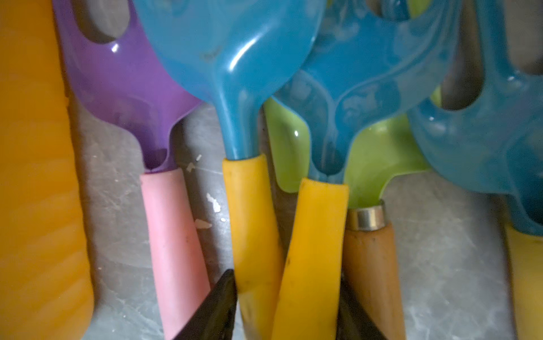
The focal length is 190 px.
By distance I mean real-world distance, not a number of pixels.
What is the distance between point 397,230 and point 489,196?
0.043 metres

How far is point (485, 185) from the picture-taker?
80mm

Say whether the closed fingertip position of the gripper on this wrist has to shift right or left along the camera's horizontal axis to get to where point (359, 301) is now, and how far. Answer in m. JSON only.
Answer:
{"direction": "right", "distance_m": 0.031}

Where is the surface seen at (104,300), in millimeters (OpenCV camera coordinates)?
(-108, 75, 119)

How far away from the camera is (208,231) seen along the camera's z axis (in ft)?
0.343

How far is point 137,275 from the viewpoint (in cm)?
11.4

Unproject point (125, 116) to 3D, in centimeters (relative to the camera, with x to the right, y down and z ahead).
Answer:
(-7.1, -2.4, 8.9)

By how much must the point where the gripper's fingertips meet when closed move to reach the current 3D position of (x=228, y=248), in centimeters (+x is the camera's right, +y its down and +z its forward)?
(-2.7, -1.1, 1.1)

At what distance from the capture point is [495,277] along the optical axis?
0.315 ft

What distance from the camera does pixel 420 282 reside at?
10.0 centimetres

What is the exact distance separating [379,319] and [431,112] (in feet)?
0.268

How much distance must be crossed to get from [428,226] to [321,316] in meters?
0.069

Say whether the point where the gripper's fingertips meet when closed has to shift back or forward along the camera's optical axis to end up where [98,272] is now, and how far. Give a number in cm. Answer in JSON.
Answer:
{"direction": "forward", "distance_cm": 2.0}

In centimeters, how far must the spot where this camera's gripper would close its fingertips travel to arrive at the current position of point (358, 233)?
4.6

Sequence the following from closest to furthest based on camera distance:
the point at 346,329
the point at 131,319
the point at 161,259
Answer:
the point at 346,329
the point at 161,259
the point at 131,319

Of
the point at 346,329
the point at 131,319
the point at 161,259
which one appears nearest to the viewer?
the point at 346,329

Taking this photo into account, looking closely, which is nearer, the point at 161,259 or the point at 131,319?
the point at 161,259

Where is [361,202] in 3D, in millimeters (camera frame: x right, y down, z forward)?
(38, 13, 85)

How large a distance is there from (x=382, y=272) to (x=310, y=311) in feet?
0.114

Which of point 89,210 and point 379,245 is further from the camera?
point 89,210

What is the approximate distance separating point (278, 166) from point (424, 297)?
0.334 ft

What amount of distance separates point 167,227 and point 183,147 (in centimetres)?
3.7

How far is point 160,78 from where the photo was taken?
85 millimetres

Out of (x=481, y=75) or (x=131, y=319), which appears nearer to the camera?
(x=481, y=75)

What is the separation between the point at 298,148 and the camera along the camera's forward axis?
0.088 meters

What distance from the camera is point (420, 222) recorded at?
0.307 ft

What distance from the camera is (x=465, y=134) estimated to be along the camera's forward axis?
0.076m
